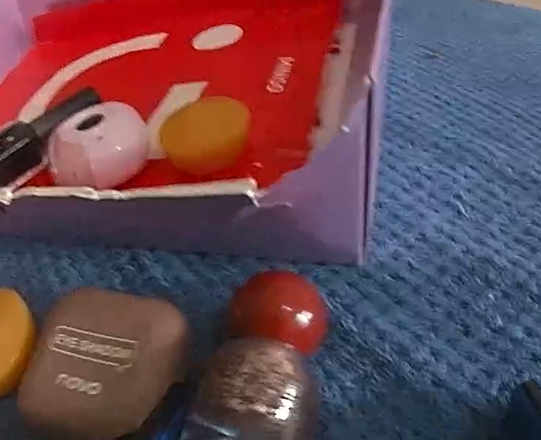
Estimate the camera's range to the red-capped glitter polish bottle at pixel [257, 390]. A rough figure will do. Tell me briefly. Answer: I'd say 10 cm.
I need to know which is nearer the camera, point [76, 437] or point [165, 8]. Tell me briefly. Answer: point [76, 437]
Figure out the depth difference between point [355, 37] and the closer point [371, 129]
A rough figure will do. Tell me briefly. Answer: Around 15 cm deeper.
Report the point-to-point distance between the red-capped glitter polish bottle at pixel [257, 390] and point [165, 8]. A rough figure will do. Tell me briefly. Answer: Estimated: 29 cm.
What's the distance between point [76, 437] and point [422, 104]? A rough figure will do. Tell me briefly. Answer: Roughly 20 cm.
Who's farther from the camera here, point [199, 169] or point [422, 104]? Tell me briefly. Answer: Farther: point [422, 104]
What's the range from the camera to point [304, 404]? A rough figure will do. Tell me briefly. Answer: The camera is 10 cm from point [304, 404].
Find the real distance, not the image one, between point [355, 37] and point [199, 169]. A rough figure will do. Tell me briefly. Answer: Somewhere around 14 cm.
